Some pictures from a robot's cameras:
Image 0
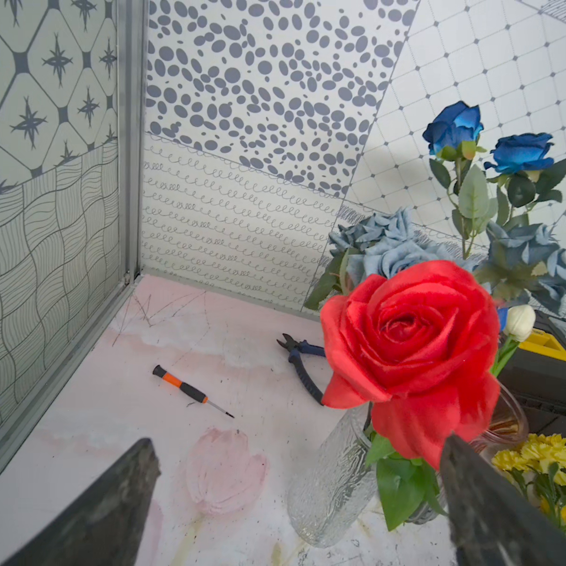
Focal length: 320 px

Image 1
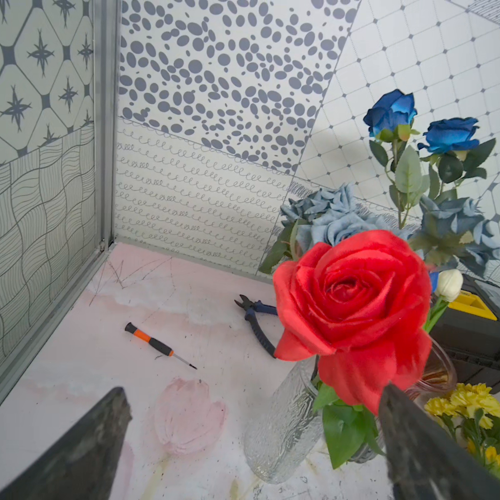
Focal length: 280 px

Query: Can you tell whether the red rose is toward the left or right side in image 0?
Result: right
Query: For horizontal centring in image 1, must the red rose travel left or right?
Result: left
